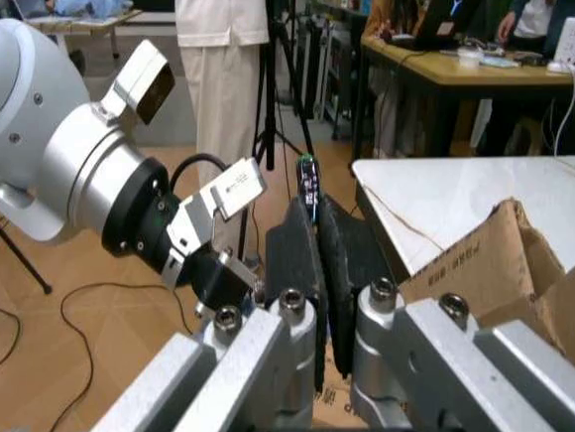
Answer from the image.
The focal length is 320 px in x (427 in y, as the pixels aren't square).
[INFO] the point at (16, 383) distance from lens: 118 cm
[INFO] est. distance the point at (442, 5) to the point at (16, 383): 226 cm
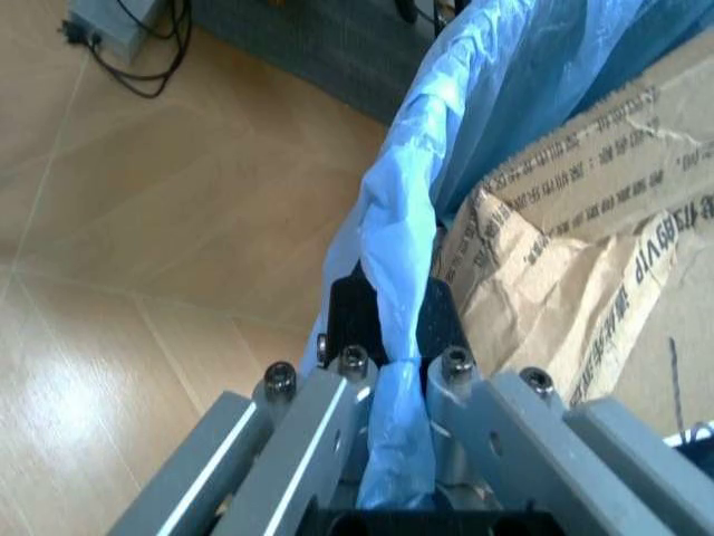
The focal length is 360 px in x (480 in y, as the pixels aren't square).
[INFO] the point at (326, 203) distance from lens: 101 cm
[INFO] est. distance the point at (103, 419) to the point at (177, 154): 46 cm
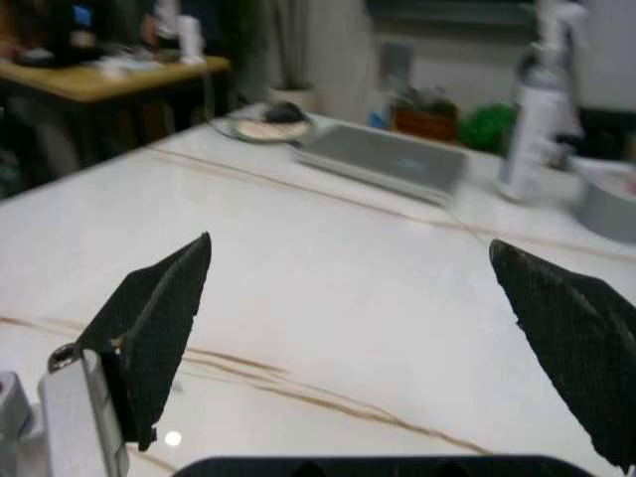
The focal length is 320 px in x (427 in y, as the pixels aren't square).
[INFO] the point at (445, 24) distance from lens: 203 cm
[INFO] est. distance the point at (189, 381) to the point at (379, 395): 17 cm
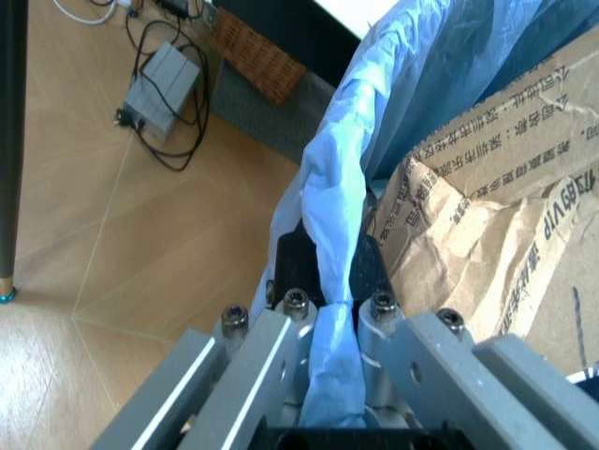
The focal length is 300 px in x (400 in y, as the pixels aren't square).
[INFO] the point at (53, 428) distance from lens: 61 cm
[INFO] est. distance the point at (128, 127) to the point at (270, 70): 45 cm
